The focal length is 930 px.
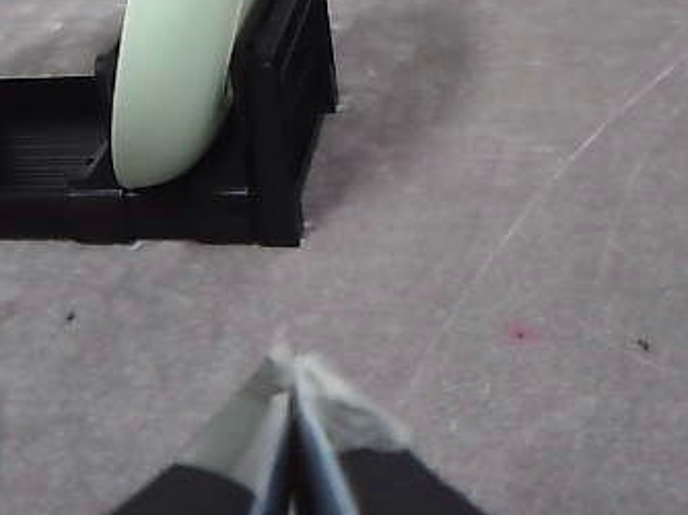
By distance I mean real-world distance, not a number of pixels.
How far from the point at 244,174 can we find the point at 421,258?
74 millimetres

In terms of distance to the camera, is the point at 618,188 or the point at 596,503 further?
the point at 618,188

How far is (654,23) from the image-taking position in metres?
0.472

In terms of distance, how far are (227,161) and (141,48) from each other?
0.286 feet

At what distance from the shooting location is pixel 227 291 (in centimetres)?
34.0

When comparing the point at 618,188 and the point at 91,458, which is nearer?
the point at 91,458

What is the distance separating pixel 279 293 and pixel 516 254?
8.7 centimetres

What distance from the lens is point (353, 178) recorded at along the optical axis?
15.38 inches

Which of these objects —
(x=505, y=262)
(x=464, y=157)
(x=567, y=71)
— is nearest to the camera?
(x=505, y=262)

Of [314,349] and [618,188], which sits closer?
[314,349]

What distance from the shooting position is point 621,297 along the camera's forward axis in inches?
12.49

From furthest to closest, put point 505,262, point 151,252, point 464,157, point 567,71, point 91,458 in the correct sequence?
point 567,71, point 464,157, point 151,252, point 505,262, point 91,458

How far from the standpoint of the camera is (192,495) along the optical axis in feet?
0.296

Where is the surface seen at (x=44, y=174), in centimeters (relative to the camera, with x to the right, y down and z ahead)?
(-13.5, -3.8, 41.2)

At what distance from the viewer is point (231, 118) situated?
34.3 cm

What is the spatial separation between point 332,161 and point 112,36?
213 mm

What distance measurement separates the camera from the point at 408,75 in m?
0.458

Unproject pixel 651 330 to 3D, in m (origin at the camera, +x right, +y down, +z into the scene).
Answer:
(0.097, 0.023, 0.303)

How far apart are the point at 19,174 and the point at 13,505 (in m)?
0.186

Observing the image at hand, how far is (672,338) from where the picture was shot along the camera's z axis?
0.300 m

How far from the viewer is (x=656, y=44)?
0.456 metres

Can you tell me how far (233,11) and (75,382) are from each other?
0.439 ft

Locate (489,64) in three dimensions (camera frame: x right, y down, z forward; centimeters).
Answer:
(7.2, -9.6, 45.9)
